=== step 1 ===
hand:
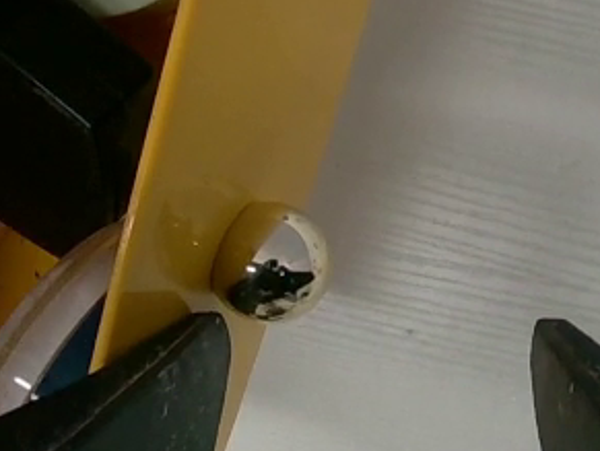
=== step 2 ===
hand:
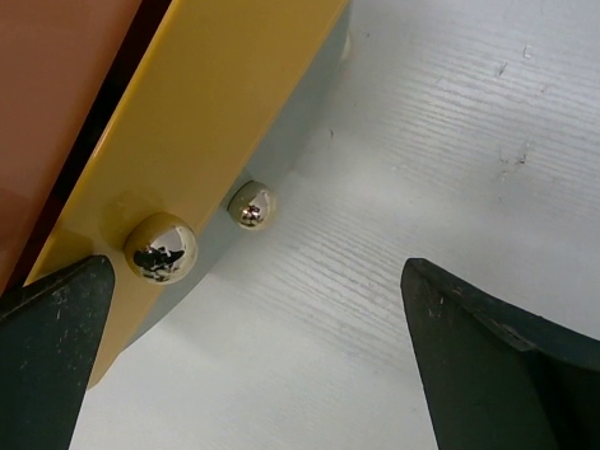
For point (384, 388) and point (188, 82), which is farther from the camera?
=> I'd go with point (384, 388).
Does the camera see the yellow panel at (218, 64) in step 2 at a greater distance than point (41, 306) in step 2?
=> Yep
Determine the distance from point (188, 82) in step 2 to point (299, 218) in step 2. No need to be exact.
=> Around 157 millimetres, point to point.
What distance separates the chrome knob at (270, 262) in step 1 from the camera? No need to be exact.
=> 144 millimetres from the camera.
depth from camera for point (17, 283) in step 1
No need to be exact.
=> Looks like 245 millimetres.
